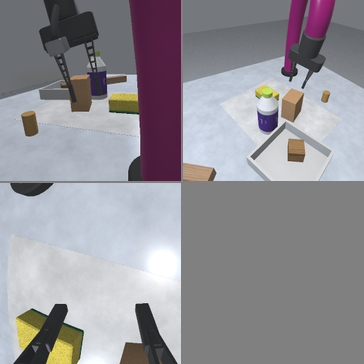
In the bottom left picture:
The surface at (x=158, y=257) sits 6 inches from the camera.
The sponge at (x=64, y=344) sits 6 inches from the camera.
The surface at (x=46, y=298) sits 8 inches from the camera.
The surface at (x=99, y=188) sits 6 inches from the camera.
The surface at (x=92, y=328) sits 7 inches from the camera.
